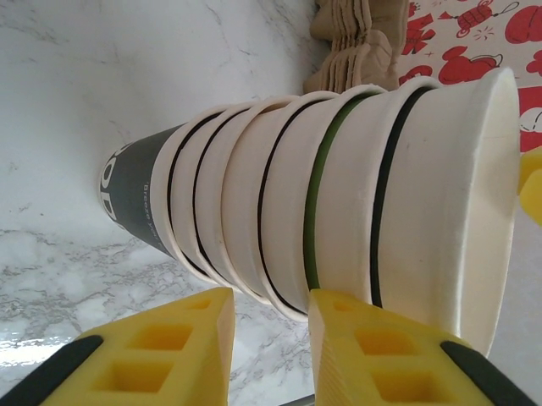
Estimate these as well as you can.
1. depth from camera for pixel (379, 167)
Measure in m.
approx. 0.082 m
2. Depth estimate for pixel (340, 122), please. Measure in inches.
approx. 3.7 in
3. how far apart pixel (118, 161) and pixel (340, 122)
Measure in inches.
approx. 5.9 in
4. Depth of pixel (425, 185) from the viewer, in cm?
approx. 7.4 cm
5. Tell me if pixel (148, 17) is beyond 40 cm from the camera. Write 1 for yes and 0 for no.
0
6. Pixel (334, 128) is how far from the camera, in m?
approx. 0.095 m
